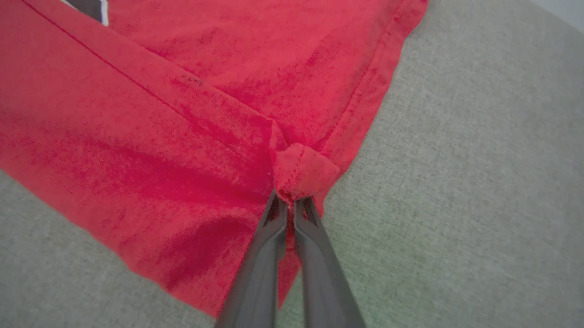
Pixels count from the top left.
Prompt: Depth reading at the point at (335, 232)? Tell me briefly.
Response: The depth is 10.7 cm.

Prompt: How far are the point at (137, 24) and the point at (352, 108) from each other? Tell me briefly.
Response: Somewhere around 11.9 cm.

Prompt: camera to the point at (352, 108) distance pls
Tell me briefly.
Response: Looks like 11.6 cm.

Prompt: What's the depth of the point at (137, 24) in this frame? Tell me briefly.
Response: 11.2 cm or so.

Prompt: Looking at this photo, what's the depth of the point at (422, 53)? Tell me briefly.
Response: I'd estimate 14.1 cm.

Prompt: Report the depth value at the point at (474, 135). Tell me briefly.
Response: It's about 12.9 cm away.

